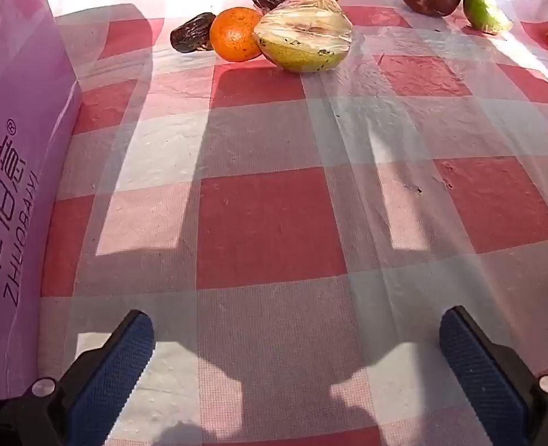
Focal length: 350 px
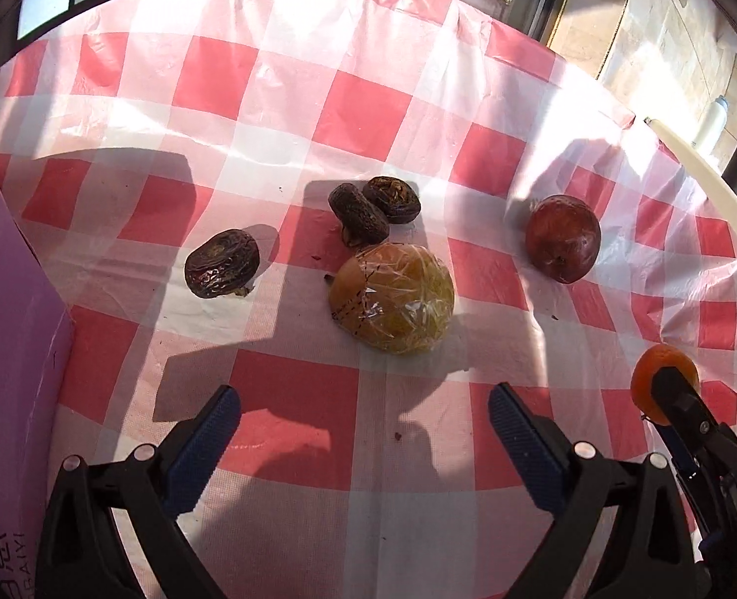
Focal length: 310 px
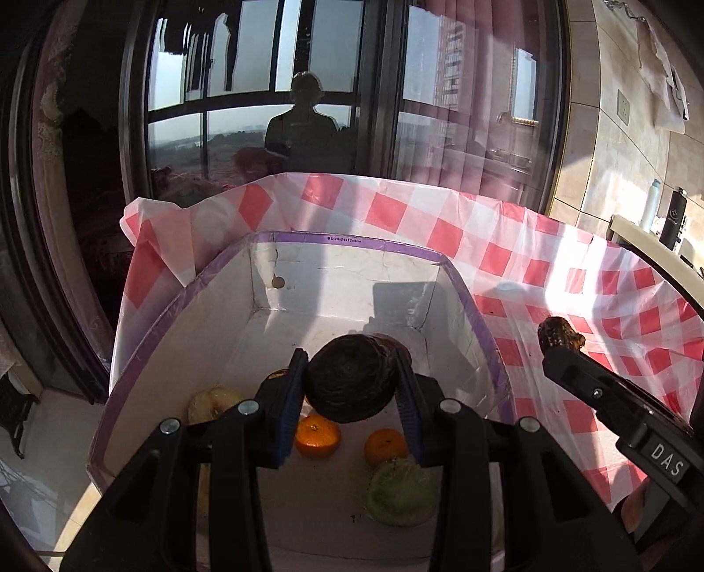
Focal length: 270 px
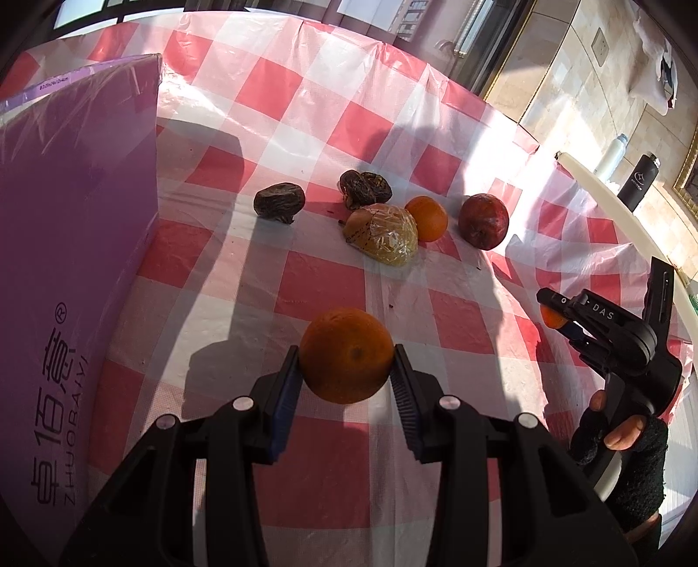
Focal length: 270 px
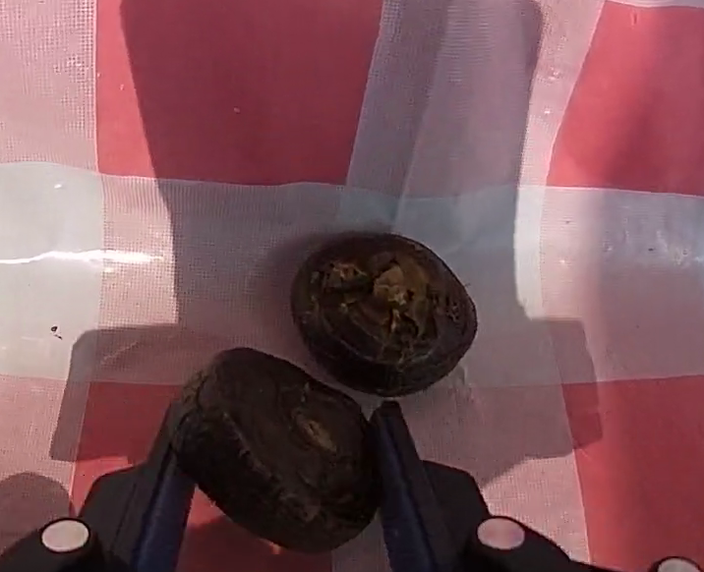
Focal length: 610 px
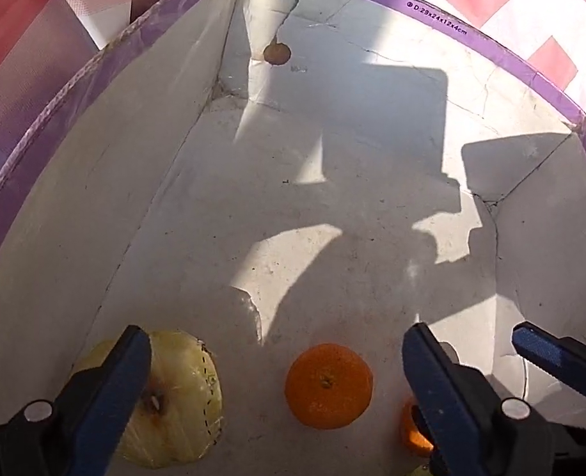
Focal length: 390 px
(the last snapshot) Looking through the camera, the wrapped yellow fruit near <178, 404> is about 0.148 meters away.
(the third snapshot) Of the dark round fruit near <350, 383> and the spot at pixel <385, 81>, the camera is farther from the spot at pixel <385, 81>.
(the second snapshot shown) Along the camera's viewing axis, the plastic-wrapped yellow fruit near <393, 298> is 0.133 meters out.
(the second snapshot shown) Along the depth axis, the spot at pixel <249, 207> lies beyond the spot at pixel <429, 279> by 0.048 meters.
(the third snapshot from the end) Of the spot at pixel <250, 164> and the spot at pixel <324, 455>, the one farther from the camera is the spot at pixel <250, 164>.
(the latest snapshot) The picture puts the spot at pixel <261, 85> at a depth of 0.262 meters.
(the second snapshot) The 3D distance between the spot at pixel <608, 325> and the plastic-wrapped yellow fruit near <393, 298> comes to 0.211 meters.
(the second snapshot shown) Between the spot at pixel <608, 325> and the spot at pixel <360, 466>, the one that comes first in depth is the spot at pixel <360, 466>.
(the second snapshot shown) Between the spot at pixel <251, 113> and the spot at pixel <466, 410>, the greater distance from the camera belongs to the spot at pixel <251, 113>.
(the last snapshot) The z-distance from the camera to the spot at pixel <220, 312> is 0.202 meters.
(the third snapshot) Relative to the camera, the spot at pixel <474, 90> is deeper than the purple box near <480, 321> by 0.279 meters.
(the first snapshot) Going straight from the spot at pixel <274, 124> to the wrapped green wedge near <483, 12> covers 0.250 meters.
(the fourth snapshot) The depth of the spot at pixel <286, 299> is 0.156 meters.
